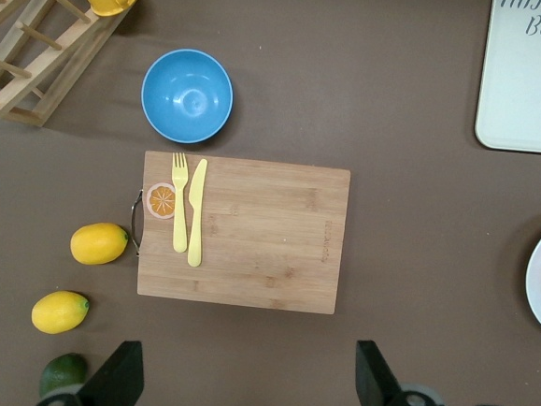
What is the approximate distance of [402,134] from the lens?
22.81 inches

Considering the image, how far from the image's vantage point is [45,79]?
58.2cm

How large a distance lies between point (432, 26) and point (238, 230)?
1.448 feet

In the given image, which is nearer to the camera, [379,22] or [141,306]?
[379,22]

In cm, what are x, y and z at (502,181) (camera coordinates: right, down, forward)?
(37.5, -3.4, 58.0)

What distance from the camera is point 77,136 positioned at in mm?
594

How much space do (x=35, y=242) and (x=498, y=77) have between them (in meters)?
0.80

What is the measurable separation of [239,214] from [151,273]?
6.96 inches

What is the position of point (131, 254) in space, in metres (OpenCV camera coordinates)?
(-0.234, 0.087, 0.606)

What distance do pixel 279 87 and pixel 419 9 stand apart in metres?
0.25

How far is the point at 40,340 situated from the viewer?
2.041 ft

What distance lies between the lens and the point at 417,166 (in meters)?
0.58

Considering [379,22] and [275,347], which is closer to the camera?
[379,22]

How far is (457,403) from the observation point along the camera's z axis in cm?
61.0

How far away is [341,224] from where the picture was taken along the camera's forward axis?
22.74 inches

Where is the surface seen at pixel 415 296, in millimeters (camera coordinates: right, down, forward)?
(242, 155, 598)

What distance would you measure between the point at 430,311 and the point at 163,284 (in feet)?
1.47

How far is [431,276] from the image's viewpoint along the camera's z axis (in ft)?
1.95

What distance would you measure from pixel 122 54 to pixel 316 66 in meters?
0.31

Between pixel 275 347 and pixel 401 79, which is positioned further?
pixel 275 347

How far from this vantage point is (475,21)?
564mm
